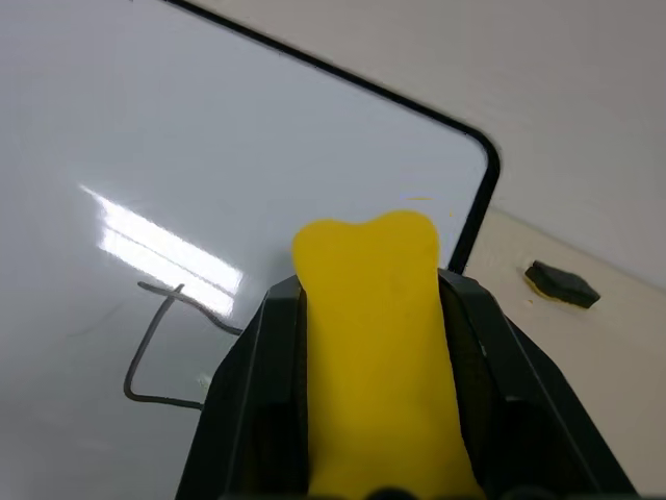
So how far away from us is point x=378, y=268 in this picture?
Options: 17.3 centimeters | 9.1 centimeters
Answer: 9.1 centimeters
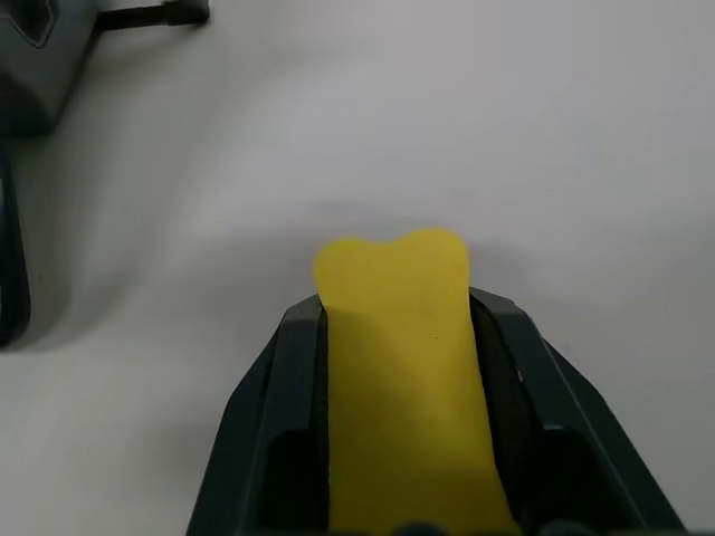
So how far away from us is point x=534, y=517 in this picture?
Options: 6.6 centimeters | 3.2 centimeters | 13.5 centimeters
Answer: 6.6 centimeters
